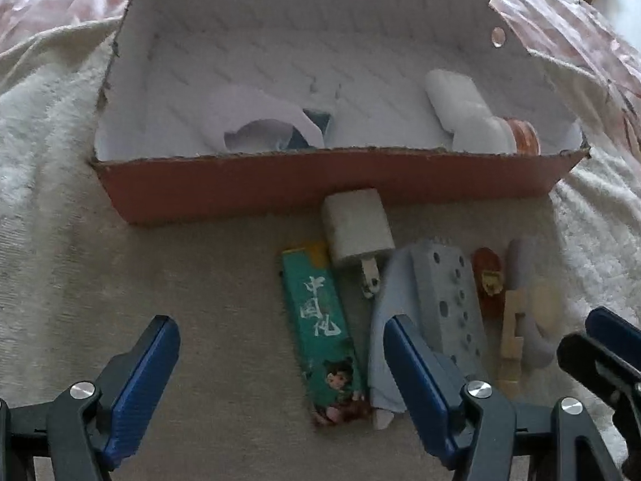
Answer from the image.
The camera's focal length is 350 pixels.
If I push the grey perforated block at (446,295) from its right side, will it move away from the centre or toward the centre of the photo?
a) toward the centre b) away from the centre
a

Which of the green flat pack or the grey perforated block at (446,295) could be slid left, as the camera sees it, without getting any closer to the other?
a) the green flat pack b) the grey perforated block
a

